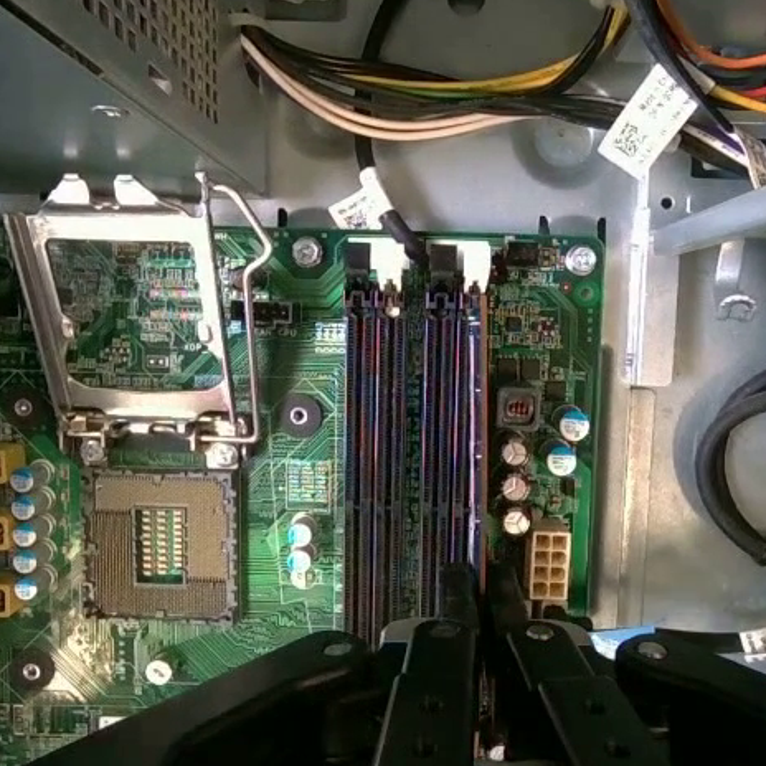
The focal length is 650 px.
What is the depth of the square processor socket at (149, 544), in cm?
17.7
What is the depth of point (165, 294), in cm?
17.3
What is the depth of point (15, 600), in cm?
17.5
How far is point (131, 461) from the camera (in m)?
0.176
